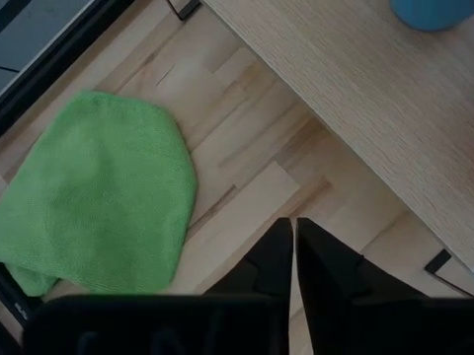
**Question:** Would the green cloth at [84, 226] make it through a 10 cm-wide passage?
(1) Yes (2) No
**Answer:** 2

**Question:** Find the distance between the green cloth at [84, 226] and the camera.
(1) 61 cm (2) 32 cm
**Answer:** 2

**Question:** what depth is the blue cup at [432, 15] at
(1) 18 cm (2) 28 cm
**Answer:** 1

